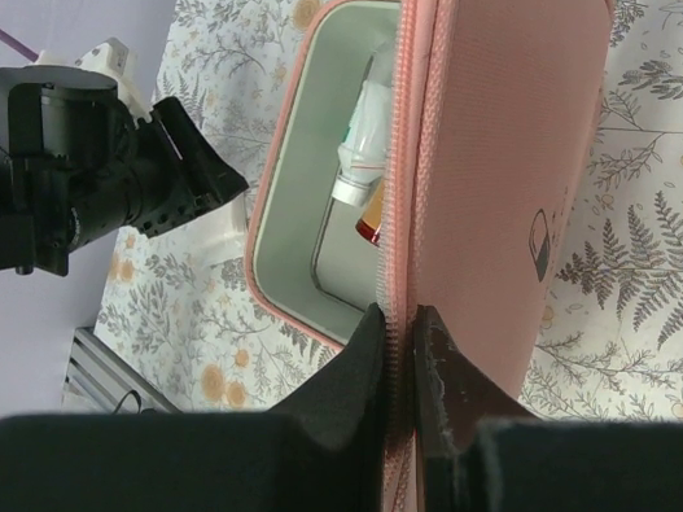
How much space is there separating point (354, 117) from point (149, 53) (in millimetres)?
433

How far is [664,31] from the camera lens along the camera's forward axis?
1.139ft

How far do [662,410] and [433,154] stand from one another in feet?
1.012

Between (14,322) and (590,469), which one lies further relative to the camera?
(14,322)

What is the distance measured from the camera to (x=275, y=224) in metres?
0.484

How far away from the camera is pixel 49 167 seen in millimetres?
383

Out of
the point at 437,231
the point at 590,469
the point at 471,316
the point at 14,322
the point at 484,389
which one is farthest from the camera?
the point at 14,322

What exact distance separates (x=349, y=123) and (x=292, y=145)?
0.166 ft

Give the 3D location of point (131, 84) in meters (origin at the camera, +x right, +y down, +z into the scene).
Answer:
(-0.167, -0.138, 0.468)

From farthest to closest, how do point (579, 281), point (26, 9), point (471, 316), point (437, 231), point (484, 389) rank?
point (26, 9) > point (579, 281) > point (471, 316) > point (437, 231) > point (484, 389)

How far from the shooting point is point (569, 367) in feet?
1.242

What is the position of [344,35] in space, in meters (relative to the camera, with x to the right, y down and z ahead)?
(0.003, -0.176, 0.447)

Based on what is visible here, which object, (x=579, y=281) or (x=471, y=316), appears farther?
(x=579, y=281)

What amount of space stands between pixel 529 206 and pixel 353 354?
10.9 cm

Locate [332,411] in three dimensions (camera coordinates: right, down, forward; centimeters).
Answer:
(-0.1, 2.2, 7.9)

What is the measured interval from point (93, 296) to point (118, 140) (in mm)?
479

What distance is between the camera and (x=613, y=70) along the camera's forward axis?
1.207ft

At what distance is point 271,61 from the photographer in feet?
1.965

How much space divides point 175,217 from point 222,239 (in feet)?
0.448

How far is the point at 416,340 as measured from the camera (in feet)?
0.378

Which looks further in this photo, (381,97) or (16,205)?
(381,97)

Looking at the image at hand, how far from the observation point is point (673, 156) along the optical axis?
0.341 m

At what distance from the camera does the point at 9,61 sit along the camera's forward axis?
667 millimetres
